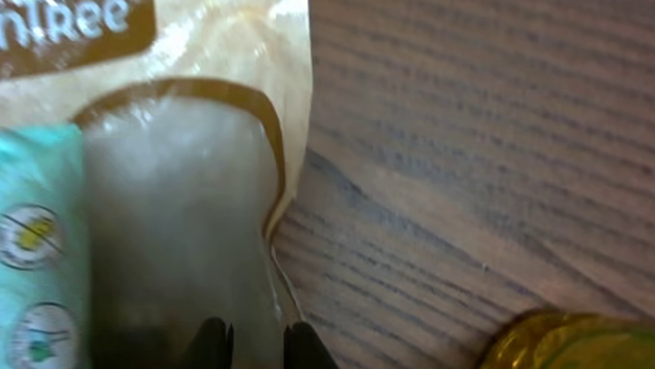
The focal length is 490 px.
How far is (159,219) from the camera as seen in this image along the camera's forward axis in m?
0.136

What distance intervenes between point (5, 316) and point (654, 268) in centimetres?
16.6

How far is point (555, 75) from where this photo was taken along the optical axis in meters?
0.156

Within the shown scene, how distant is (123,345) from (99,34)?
88 millimetres

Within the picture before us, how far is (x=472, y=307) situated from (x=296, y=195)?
5.9cm

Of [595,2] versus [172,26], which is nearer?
[172,26]

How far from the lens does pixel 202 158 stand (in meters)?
0.139

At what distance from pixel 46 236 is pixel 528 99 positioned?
0.136 meters

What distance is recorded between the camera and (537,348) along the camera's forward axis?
0.130m

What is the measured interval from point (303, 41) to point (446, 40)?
0.044 metres

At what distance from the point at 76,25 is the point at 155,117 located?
0.115ft

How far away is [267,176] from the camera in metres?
0.143

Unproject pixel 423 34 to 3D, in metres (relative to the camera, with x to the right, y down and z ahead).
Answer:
(0.029, -0.046, 0.153)

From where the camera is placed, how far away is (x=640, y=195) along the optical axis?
15.5cm

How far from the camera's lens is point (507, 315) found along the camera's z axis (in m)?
0.146

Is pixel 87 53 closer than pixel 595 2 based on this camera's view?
Yes

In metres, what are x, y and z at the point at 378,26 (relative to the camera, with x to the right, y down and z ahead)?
(0.015, -0.048, 0.152)

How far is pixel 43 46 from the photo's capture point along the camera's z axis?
0.131 m

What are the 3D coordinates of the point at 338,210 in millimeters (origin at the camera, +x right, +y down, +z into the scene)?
(3, 7, 144)

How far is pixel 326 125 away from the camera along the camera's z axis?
0.147 meters
